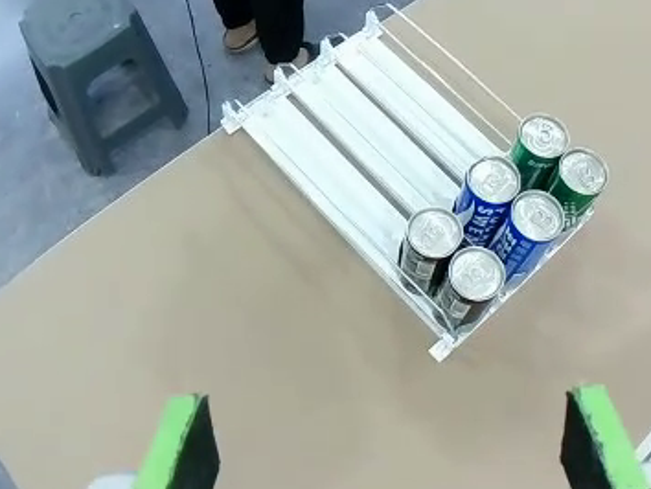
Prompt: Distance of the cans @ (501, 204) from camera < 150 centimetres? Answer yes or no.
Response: yes

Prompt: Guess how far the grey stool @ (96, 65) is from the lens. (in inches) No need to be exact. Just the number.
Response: 58

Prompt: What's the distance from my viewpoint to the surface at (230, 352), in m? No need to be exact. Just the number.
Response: 0.68

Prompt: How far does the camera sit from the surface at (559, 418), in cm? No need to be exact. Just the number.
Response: 65

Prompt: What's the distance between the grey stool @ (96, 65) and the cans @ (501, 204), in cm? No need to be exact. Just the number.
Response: 119

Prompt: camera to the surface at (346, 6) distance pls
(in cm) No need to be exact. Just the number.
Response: 203

